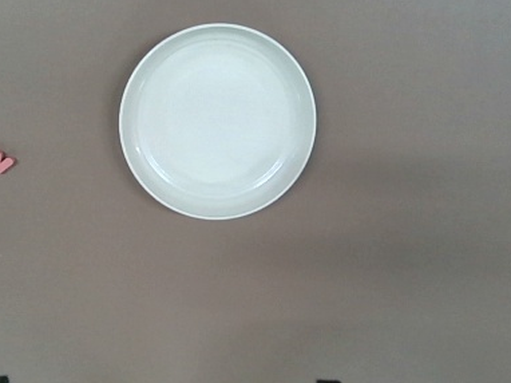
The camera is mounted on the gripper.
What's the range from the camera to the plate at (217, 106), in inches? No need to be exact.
21 inches.
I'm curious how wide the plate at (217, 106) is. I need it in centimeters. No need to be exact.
Roughly 20 centimeters.
